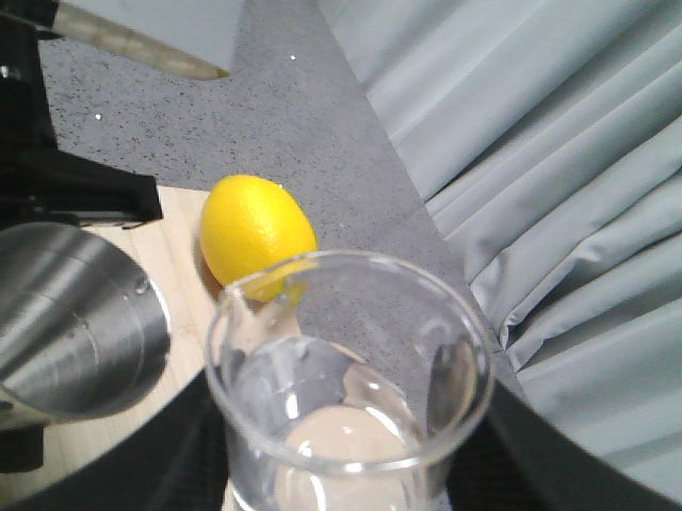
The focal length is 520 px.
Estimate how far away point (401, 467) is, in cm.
7.4
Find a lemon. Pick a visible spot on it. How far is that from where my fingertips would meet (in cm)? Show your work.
Where the fingertips would meet: at (347, 385), depth ≈ 11.7 cm
Lemon: at (254, 228), depth ≈ 29.2 cm
Ahead = object depth − fingertip depth = 29.2 − 11.7 = 17.5 cm
Right of the fingertips ≈ -5.2 cm
Down from the fingertips ≈ -4.1 cm
Distance = √(ahead² + right² + down²) = √(17.5² + (-5.2)² + (-4.1)²) = 18.7 cm
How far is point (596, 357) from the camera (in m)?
0.53
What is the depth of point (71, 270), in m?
0.12
